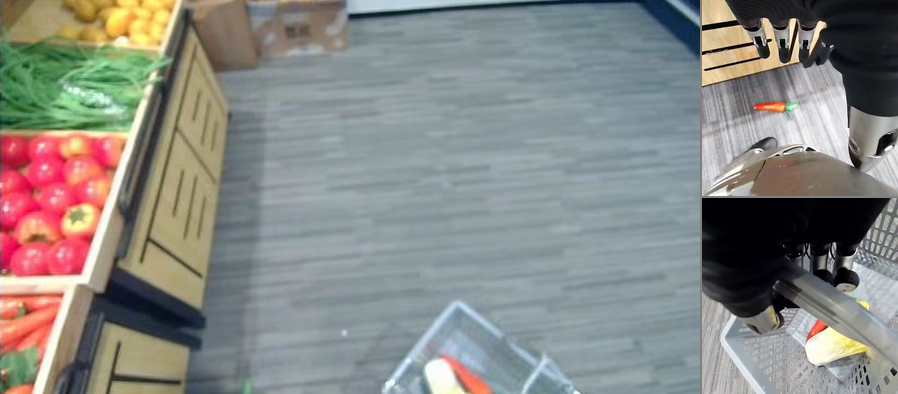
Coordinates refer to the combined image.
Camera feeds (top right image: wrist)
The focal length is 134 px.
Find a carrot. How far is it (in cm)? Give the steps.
Position in the image: (770, 107)
Edges: (753, 106), (795, 107)
Size in the image = √((795 - 753)² + (107 - 106)²) = 42 px
True size ≈ 19.2 cm
Distance = focal length × true size / size in the image = 134 × 19.2 / 42 = 61.3 cm
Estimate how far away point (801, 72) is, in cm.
69.8
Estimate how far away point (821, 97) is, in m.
0.663
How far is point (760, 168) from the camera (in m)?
0.137
